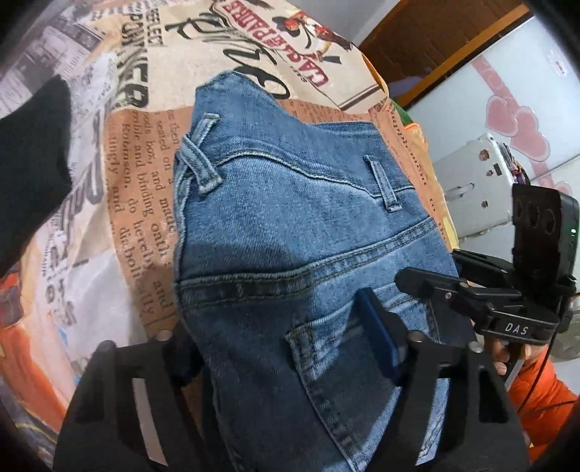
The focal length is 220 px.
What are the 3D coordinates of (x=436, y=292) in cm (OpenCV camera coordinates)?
(9.3, 3.8, 11.7)

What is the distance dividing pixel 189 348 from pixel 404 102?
1.44 m

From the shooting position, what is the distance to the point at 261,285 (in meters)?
0.09

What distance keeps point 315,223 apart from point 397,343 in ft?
0.22

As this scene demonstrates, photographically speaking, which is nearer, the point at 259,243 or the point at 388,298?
the point at 259,243

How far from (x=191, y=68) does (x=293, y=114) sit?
11.3 cm

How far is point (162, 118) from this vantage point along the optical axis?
0.13 metres

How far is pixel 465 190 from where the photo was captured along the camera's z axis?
701 mm

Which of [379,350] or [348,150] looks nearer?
[379,350]

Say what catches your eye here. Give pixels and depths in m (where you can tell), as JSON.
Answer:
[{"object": "black garment", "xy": [33, 163]}, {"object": "white appliance", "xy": [475, 189], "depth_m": 0.656}, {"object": "brown wooden door", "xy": [435, 47]}, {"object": "back pocket", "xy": [326, 345], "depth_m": 0.097}]

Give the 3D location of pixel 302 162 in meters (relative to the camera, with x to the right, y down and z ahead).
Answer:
(0.006, -0.039, 0.117)

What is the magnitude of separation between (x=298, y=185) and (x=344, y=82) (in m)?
0.28

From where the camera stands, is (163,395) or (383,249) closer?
(163,395)

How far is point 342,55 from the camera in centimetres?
27.6

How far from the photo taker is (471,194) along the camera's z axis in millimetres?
679

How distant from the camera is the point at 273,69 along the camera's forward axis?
0.642 ft

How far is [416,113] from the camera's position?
40.72 inches

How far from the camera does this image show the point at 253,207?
9.0 cm
